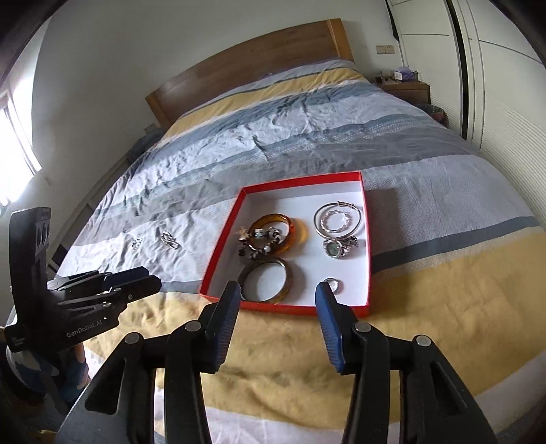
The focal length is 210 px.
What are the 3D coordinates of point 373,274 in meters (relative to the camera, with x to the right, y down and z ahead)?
(0.110, 0.048, 0.223)

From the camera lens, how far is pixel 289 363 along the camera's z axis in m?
0.183

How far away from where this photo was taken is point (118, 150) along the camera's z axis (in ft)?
5.114

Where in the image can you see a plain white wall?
(170, 44)

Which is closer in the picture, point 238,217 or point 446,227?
point 446,227

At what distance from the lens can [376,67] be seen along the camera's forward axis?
4.011 ft

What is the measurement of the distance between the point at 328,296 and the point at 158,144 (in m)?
1.720

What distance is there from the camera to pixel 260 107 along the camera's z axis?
3.222ft

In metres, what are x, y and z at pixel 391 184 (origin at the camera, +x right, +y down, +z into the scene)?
(0.184, -0.079, 0.300)

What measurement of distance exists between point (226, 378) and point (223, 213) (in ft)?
0.982

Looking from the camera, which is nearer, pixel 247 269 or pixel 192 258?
pixel 247 269

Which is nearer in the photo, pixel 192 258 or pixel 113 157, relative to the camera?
pixel 192 258

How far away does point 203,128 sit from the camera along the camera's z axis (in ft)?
3.608

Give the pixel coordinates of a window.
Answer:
(17, 143)

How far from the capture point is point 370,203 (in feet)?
0.958

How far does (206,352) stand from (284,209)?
0.298 metres

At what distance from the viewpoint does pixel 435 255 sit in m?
0.200

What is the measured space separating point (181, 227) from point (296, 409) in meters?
0.405

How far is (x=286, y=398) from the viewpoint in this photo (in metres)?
0.165
